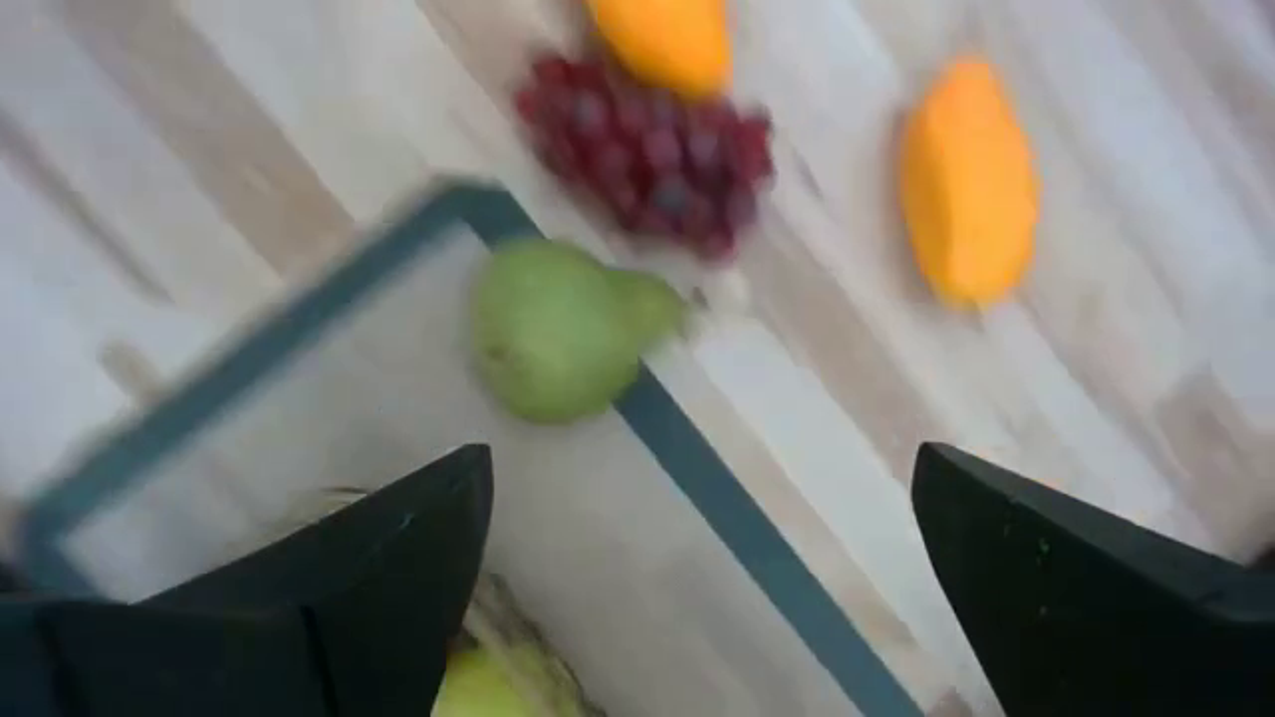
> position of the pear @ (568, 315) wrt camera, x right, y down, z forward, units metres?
(-0.029, -0.019, 0.267)
